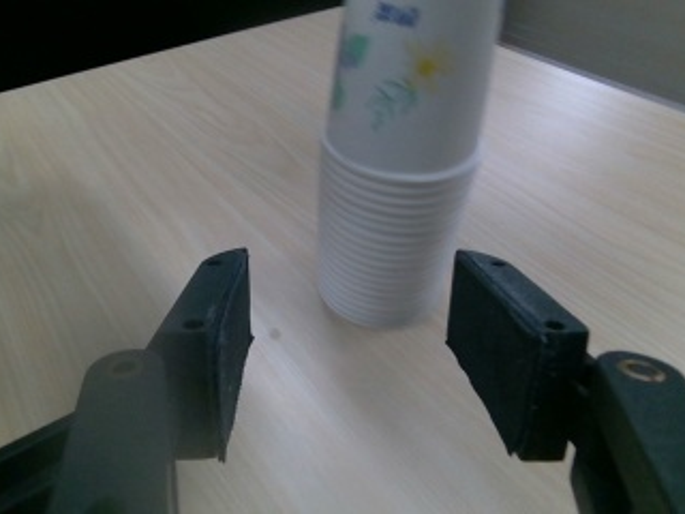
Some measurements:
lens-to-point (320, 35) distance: 0.57 m
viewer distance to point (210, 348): 0.07 m
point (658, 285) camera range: 0.29 m
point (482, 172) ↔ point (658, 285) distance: 0.14 m
